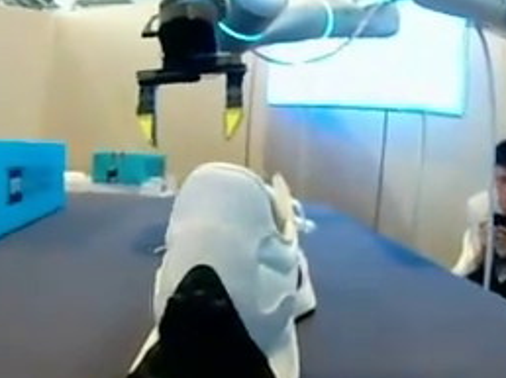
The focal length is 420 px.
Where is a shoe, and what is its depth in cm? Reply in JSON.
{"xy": [218, 361], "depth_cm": 19.0}
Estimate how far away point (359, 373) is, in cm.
25.8
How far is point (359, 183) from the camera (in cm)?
232.3
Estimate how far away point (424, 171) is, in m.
2.193
